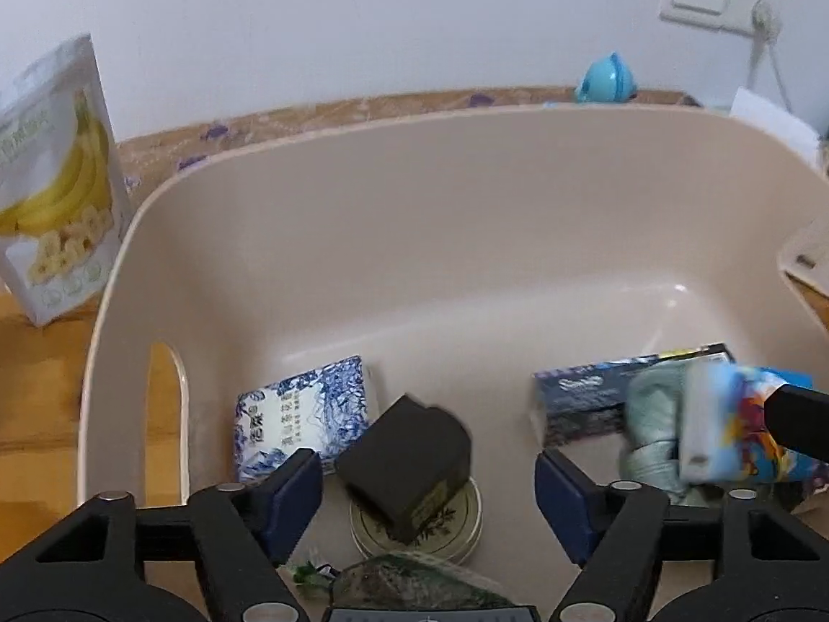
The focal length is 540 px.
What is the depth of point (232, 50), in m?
0.41
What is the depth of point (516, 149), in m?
0.22
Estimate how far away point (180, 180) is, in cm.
18.2
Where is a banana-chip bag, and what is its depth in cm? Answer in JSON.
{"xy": [32, 172], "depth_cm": 23.6}
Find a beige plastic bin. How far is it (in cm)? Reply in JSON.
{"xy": [473, 250], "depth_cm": 25.6}
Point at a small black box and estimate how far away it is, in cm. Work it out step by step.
Pixel: (409, 462)
Opposite edges: (372, 424), (448, 500)
Size in the image = sqrt((448 - 372)^2 + (500 - 424)^2) = 107 px
True size ≈ 3.9 cm
Distance from the camera = focal length * true size / size in the image = 540 * 3.9 / 107 = 19.7 cm
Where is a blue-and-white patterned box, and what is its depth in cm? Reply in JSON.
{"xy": [324, 407], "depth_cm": 21.8}
